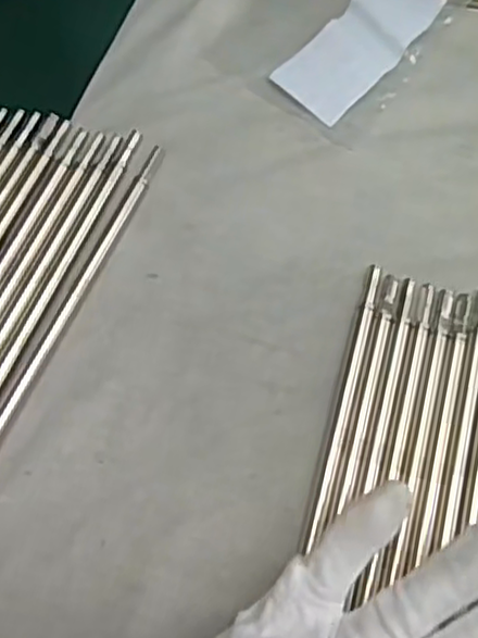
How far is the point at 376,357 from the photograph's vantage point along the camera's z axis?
0.978ft

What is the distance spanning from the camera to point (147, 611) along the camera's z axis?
276 mm

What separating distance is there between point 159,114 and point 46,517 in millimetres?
185

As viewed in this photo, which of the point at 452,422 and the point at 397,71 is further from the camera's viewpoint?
the point at 397,71

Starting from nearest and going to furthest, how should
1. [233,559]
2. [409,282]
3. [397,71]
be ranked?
[233,559], [409,282], [397,71]

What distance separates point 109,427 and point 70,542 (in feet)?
0.145

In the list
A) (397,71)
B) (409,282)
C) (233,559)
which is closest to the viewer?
(233,559)

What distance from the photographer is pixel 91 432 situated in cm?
29.9

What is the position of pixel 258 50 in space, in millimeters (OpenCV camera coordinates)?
(9, -132, 355)

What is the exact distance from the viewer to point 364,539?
0.246 metres

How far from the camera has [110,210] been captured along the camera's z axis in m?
0.334

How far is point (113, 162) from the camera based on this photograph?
34.2cm

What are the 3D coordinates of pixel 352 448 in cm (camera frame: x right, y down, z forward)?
(4.4, 5.0, 28.6)

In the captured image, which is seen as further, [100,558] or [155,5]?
[155,5]

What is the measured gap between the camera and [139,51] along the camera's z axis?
362 mm

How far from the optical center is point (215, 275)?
0.324 meters

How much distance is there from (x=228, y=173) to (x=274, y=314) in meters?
0.073

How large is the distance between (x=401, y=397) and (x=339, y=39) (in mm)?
181

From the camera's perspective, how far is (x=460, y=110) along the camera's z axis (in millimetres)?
337

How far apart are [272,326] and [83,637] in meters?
0.136

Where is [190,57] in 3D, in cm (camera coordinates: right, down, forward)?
(-2.4, -12.8, 35.7)

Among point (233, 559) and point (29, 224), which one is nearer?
point (233, 559)

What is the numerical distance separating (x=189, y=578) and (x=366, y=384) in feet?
0.324
